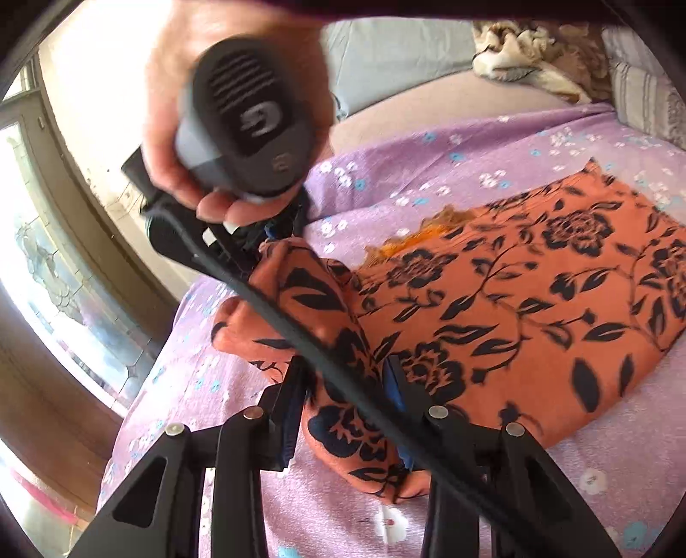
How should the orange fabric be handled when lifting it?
Pinch a fold gently and lift it slowly so the fabric doesn't snag or slip.
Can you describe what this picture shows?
A hand-held gripper with black jaws is holding part of an orange cloth with a black floral print on a purple flowered bedsheet, beside a window or door with patterned glass.
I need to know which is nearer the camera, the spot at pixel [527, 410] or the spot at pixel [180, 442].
Pretty sure it's the spot at pixel [180, 442].
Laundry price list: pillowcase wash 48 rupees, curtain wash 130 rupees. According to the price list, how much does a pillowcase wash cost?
48 rupees
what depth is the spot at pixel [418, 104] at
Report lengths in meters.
Around 0.439 metres.
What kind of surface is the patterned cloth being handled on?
A bed with a floral sheet
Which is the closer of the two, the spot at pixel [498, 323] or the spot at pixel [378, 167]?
Looks like the spot at pixel [498, 323].
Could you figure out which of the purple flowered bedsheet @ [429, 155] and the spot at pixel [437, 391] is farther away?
The purple flowered bedsheet @ [429, 155], it's more distant.
